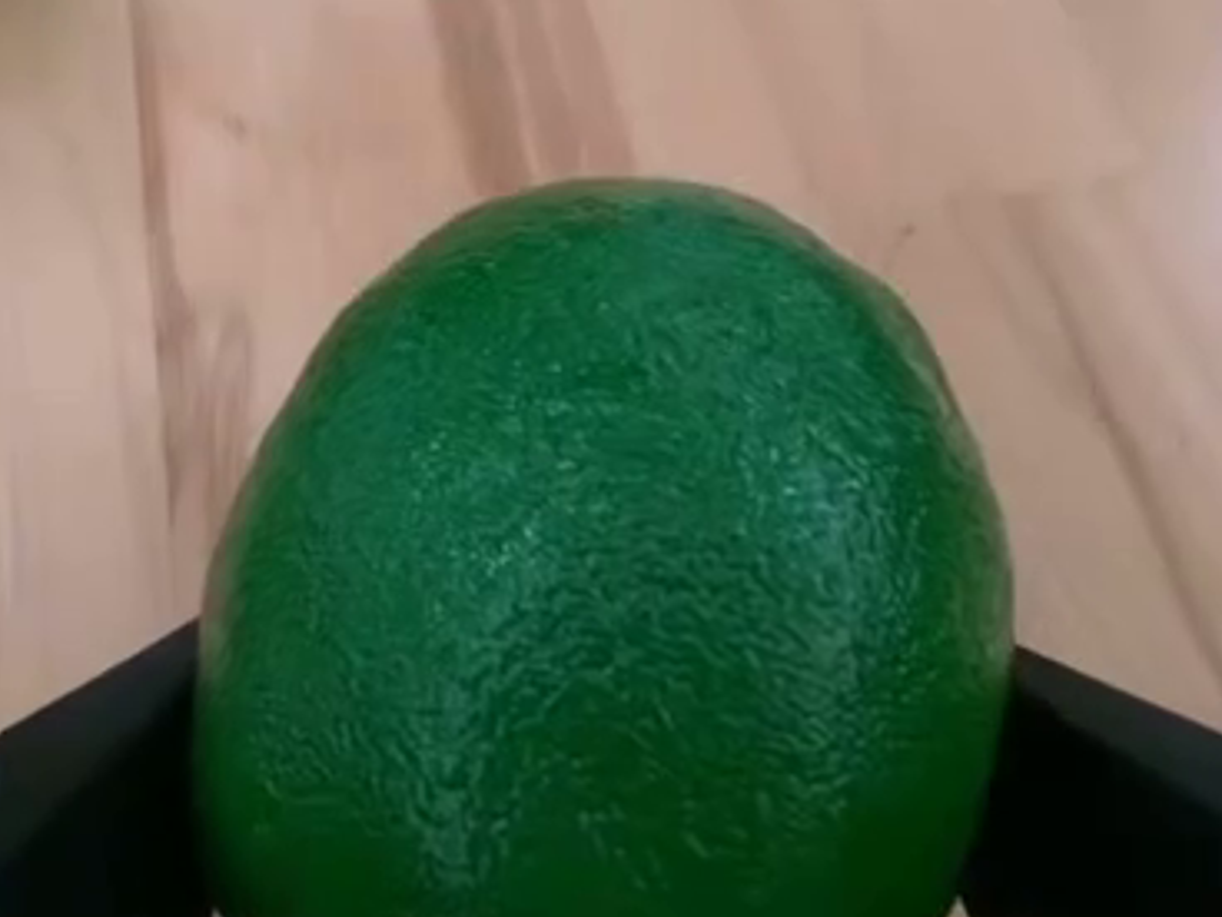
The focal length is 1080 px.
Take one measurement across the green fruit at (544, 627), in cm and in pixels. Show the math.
Physical size: about 6.1 cm
Opposite edges: (204, 627), (1007, 627)
Apparent size = 1007 - 204 = 803 px
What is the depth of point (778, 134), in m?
0.156
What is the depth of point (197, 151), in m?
0.161
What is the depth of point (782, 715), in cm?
7.1
